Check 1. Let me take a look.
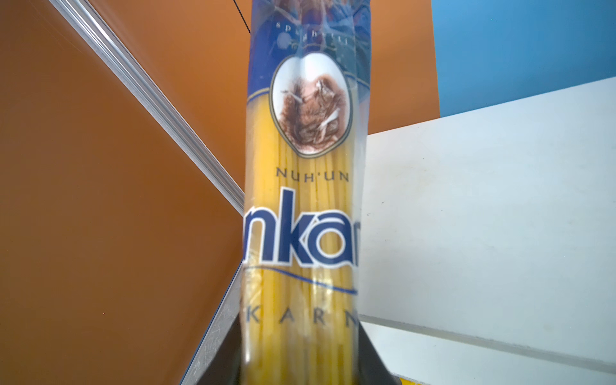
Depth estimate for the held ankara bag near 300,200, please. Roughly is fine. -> 7 centimeters
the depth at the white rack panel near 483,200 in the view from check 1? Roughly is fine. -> 15 centimeters
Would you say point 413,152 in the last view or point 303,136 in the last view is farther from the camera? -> point 413,152 in the last view
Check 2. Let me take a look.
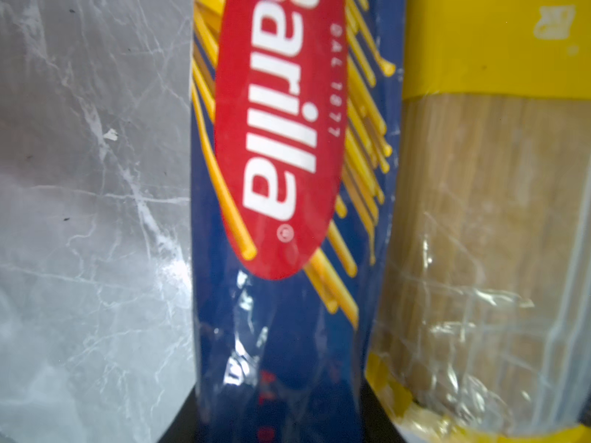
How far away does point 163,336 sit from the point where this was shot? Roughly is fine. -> 14 centimeters
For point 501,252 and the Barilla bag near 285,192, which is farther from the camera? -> point 501,252
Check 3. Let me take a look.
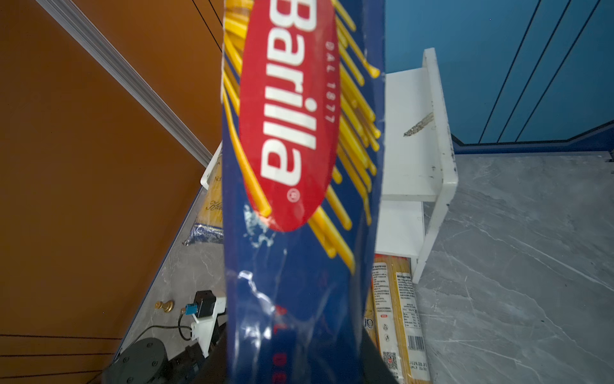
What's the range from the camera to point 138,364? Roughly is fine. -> 29 centimeters
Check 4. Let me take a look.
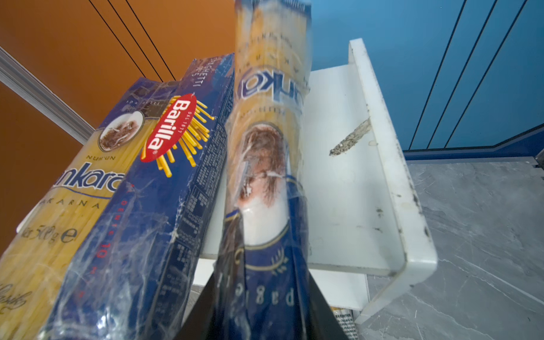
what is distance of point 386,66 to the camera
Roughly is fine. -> 37 centimeters
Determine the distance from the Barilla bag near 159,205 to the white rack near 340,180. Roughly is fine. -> 12 centimeters
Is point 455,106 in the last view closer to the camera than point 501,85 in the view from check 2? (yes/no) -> no
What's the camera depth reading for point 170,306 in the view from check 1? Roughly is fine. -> 57 centimeters
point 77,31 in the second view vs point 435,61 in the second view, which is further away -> point 77,31 in the second view
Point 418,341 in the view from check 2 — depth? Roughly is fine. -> 9 centimeters
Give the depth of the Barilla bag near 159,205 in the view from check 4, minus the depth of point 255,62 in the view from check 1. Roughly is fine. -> 4 centimeters
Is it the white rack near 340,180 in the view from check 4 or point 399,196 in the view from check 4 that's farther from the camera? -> the white rack near 340,180 in the view from check 4
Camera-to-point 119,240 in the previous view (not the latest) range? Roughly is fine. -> 65 centimeters
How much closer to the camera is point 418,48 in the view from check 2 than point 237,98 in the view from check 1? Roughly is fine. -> 41 centimeters
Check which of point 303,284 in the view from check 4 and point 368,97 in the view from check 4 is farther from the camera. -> point 368,97 in the view from check 4
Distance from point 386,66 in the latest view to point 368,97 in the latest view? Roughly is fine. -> 29 centimeters
